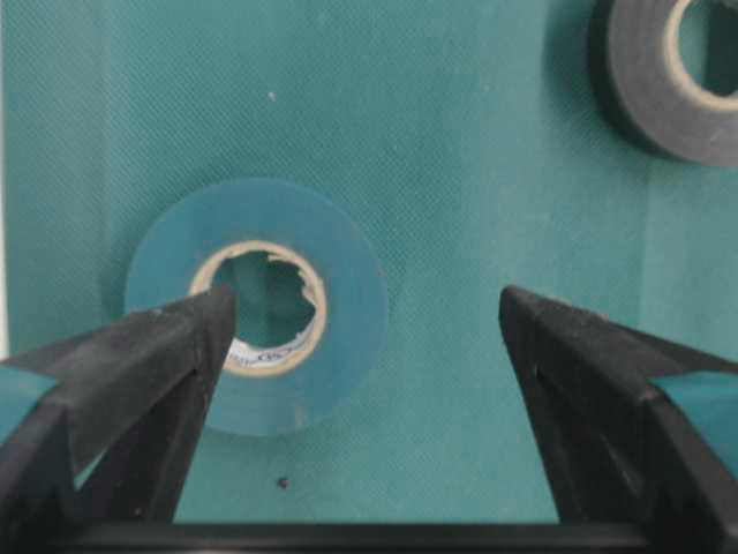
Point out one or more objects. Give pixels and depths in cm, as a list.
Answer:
- teal tape [256, 302]: 21.6 cm

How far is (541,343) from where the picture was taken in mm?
136

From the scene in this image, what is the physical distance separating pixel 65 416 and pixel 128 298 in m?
0.126

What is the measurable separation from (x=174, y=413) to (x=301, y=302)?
8.2 cm

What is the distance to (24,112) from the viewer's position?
20.7cm

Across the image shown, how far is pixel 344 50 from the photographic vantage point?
20.7cm

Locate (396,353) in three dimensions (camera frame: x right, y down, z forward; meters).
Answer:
(0.011, 0.025, 0.219)

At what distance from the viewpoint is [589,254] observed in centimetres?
21.6

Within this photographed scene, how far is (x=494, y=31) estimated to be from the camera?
0.678ft

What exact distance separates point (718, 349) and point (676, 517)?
0.150 meters

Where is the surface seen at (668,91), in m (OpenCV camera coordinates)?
(0.082, -0.047, 0.193)

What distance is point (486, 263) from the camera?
0.216 m

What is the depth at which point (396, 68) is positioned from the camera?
8.17 inches

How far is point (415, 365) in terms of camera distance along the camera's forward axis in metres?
0.219

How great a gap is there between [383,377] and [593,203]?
0.080 meters
